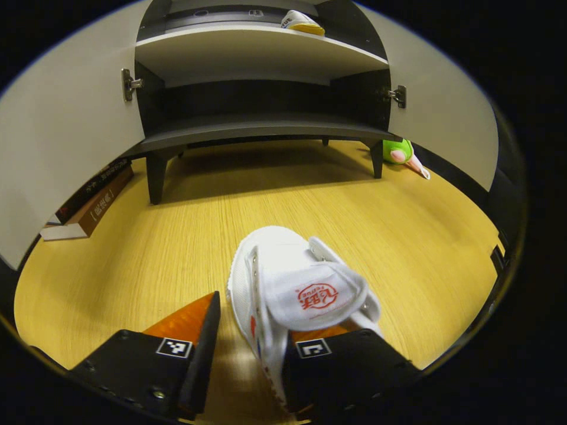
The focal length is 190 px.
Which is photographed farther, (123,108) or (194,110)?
(194,110)

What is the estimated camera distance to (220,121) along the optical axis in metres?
0.262

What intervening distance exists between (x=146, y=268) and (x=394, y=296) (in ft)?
0.882

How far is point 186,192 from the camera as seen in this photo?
28.6cm

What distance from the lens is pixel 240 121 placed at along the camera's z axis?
257 mm

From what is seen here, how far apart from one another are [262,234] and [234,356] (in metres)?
0.140

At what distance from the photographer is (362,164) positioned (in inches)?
16.06

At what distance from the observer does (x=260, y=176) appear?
13.22 inches

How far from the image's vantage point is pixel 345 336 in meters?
0.072

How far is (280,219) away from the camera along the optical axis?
239 millimetres

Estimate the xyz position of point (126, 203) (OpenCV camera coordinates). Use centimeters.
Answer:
(-28.2, -1.9, 25.5)

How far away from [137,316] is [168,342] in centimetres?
10.6

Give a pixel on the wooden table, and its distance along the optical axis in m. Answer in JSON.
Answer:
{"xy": [121, 260], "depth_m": 0.160}

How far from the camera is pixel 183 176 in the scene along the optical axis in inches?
13.03

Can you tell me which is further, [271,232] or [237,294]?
[271,232]

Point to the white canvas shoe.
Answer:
(296, 300)

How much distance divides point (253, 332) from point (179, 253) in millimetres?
129

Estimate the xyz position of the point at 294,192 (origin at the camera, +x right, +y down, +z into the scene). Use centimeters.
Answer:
(1.8, -3.5, 29.3)

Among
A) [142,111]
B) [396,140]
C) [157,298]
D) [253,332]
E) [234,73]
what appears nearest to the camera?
[253,332]
